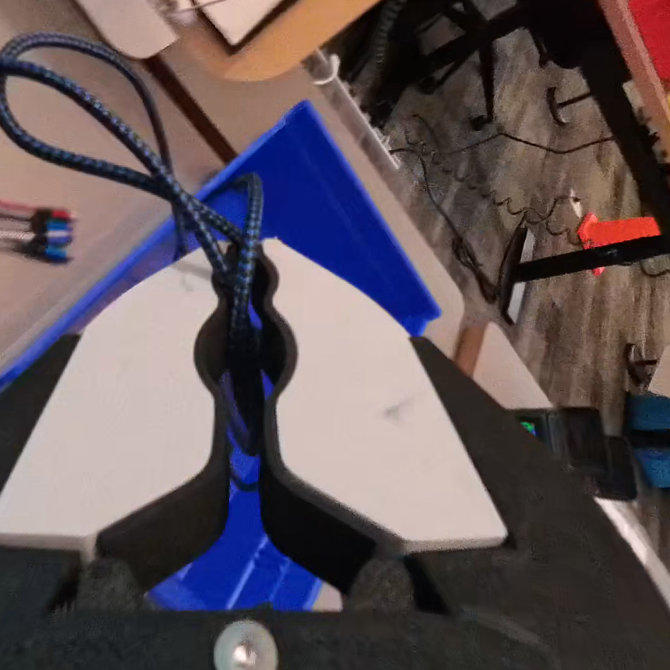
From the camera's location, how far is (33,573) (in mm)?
58

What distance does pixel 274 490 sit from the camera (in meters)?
0.075

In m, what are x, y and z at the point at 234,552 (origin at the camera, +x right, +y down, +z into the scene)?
(-0.072, 0.142, 0.367)

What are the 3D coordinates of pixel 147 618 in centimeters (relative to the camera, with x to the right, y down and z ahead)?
(-1.9, 2.7, 5.4)

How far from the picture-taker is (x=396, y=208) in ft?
2.088

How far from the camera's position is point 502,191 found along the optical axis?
2.636 meters

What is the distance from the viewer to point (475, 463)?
0.079 meters

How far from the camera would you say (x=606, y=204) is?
3.763m

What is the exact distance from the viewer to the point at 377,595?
0.063 m

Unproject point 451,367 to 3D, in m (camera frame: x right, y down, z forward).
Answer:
(0.018, 0.005, 0.095)

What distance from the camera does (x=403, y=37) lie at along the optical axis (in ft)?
6.591

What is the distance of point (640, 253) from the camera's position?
218.7cm
